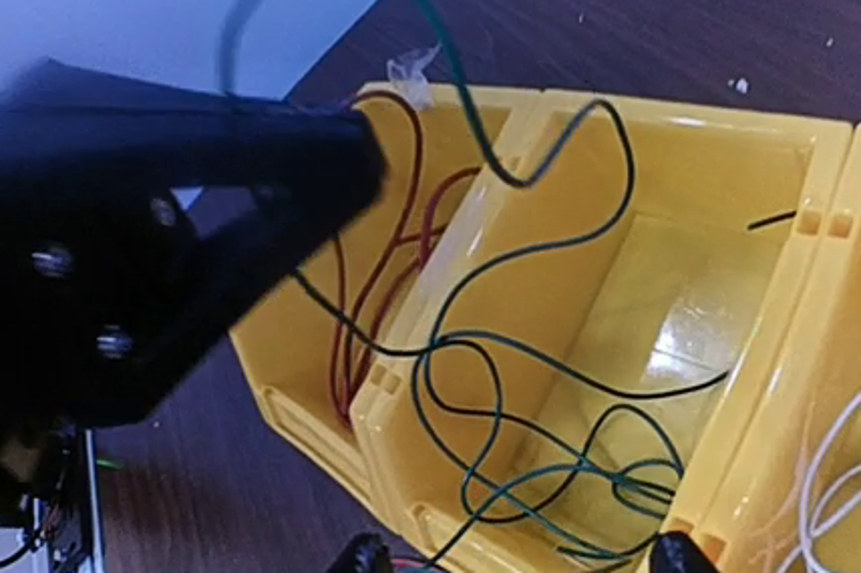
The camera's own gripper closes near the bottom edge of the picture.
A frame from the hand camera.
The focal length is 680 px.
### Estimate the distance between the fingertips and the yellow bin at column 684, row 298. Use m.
0.189

